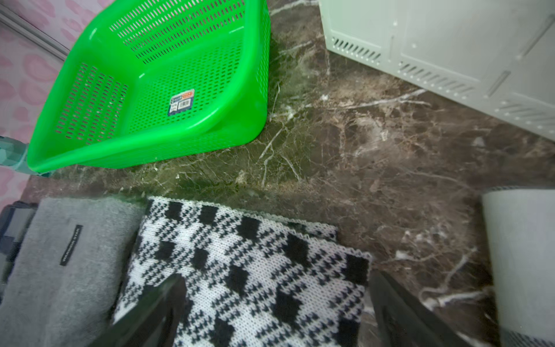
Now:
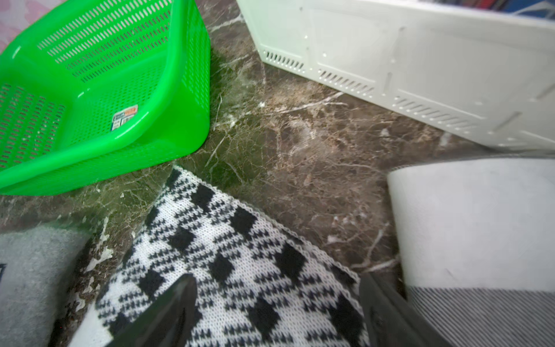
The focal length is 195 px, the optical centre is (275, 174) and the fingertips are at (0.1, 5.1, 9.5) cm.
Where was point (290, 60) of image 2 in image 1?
[364, 50]
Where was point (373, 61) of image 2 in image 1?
[484, 56]
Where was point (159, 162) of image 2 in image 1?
[213, 149]
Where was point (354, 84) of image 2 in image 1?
[446, 81]
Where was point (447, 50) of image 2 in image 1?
out of view
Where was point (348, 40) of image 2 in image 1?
[458, 29]
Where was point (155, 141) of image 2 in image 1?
[214, 132]
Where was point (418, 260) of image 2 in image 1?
[525, 303]
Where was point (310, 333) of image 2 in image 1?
out of view
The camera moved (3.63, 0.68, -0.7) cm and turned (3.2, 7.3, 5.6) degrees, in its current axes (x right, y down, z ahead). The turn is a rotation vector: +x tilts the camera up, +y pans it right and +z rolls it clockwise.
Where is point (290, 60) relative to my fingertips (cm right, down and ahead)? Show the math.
Same point in image 1: (364, 50)
Lens distortion: small
Corrected for the turn = (364, 50) rotated by (-3.2, -7.3, -5.6) degrees = (322, 63)
Shift in x = 322 - 290 = 32 px
Pixels from centre = 322 - 275 = 47 px
Depth = (focal length · move right - pixels from centre · move ahead) / shift = (195 · 3.63 - 47 · (-0.7)) / 32 = (707.85 - (-32.9)) / 32 = 740.75 / 32 = 23.1 cm
Right of the camera ≈ 1.9 cm
Down from the camera ≈ -12.5 cm
Offset = (right, down, depth) - fingertips = (1.9, -12.5, 23.1) - (0.1, 5.1, 9.5) = (1.8, -17.6, 13.6) cm
Would the fingertips close on that exact spot? no
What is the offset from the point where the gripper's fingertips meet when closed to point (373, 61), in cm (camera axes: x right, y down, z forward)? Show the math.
Same point in image 1: (484, 56)
Lens distortion: small
Corrected for the turn = (484, 56) rotated by (-3.2, -7.3, -5.6) degrees = (422, 66)
Shift in x = 422 - 373 = 49 px
Pixels from centre = 422 - 275 = 147 px
Depth = (focal length · move right - pixels from centre · move ahead) / shift = (195 · 3.63 - 147 · (-0.7)) / 49 = (707.85 - (-102.9)) / 49 = 810.75 / 49 = 16.5 cm
Right of the camera ≈ 8.3 cm
Down from the camera ≈ -8.9 cm
Offset = (right, down, depth) - fingertips = (8.3, -8.9, 16.5) - (0.1, 5.1, 9.5) = (8.2, -14.0, 7.0) cm
Would the fingertips close on that exact spot? no
